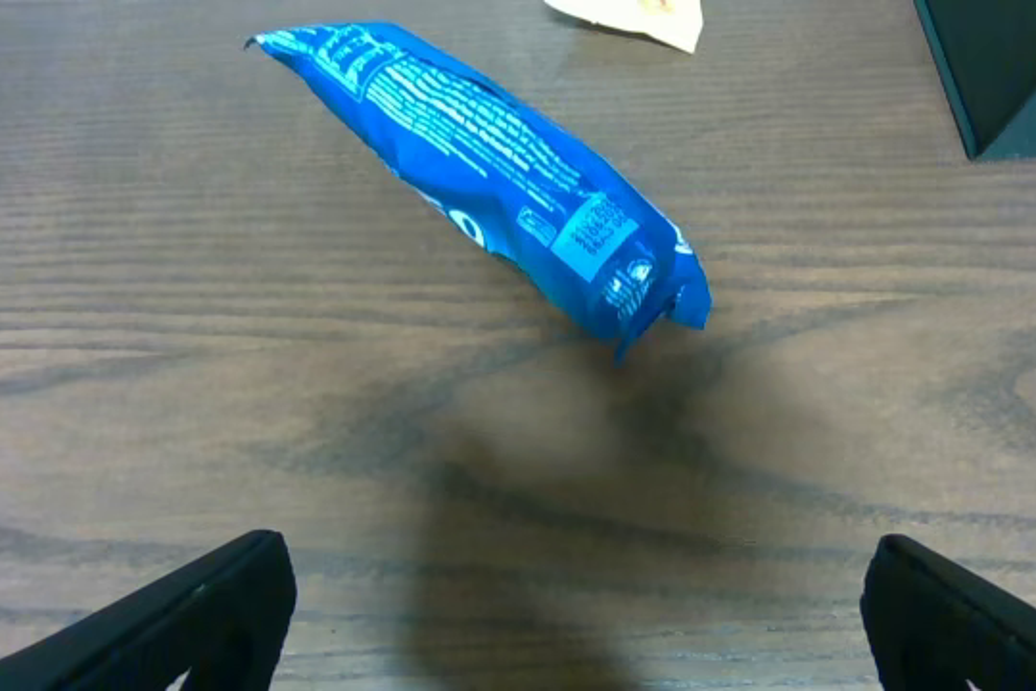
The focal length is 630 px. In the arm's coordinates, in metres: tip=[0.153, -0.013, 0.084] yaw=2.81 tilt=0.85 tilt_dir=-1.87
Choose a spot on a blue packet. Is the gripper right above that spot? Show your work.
Blue packet: at (536, 198)
Spot straight below the gripper: (577, 585)
Error right in the image ~ -0.013 m
Error up in the image ~ 0.108 m
Image right, in the arm's axes = (cos(yaw), sin(yaw)) = (cos(2.81), sin(2.81)) = (-0.946, 0.326)
Image up, in the arm's axes = (-sin(yaw), cos(yaw)) = (-0.326, -0.946)
Move = error right * image right + error up * image up = -0.013 * (-0.946, 0.326) + 0.108 * (-0.326, -0.946) = (-0.023, -0.106) m
Goal = tip + move = (0.153, -0.013) + (-0.023, -0.106) = (0.130, -0.119) m
Distance to move = sqrt((-0.023)**2 + (-0.106)**2) = 0.108 m
Lined up (within 0.02 m)? 0.108 >= 0.02, so no
